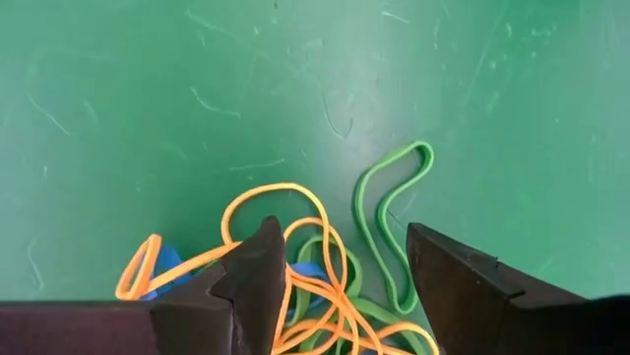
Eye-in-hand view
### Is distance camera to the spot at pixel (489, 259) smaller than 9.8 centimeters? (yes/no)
yes

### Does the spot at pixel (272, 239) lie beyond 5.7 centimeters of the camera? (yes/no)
yes

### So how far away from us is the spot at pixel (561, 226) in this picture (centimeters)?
14.4 centimeters

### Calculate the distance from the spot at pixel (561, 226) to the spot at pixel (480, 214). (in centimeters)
4.0 centimeters

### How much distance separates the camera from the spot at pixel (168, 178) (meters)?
0.124 meters

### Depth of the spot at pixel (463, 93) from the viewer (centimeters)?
13.9 centimeters

